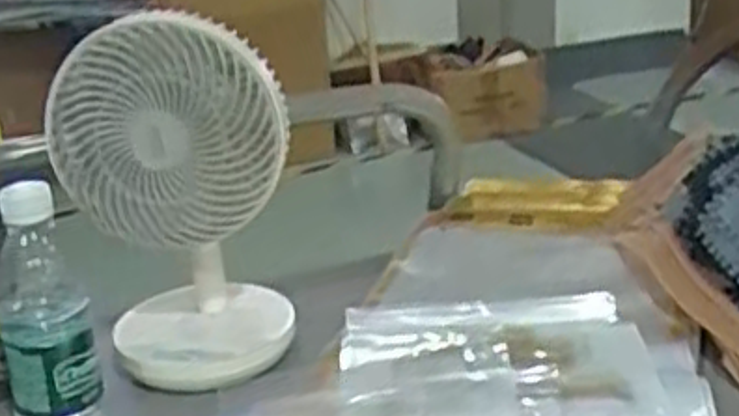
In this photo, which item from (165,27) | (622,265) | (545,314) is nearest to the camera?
(165,27)

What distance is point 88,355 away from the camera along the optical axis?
28.12 inches

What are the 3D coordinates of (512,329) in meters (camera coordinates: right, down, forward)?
(0.093, 0.079, 0.725)

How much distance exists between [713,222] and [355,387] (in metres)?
0.294

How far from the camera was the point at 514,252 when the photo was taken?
0.925 metres

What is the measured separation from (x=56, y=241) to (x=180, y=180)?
9.0 centimetres

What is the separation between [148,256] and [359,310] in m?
0.173

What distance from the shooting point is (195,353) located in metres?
0.786

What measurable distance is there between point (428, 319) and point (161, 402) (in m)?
0.196

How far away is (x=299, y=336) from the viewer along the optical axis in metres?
0.835

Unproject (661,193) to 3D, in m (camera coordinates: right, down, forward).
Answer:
(0.237, -0.012, 0.902)

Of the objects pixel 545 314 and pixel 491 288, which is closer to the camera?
pixel 545 314

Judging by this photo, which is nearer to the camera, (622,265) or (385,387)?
(385,387)

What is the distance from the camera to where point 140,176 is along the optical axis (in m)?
0.742

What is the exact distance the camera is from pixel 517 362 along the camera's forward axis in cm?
70.1

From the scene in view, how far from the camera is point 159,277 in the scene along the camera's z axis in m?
0.809

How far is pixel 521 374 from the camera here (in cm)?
68.9

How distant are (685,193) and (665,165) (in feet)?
0.220

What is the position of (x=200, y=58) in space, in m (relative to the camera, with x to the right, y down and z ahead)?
(-0.110, -0.097, 0.712)

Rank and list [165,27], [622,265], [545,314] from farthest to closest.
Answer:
1. [622,265]
2. [545,314]
3. [165,27]

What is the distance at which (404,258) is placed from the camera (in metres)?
0.914

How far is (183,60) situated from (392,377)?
0.247 m

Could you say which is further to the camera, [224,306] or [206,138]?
[224,306]
